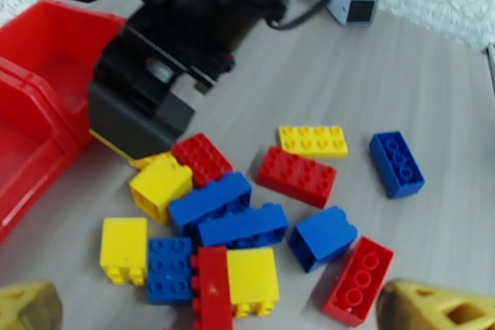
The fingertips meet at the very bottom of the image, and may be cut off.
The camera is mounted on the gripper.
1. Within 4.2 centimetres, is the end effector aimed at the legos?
no
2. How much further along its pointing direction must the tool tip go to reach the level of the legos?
15.3 centimetres
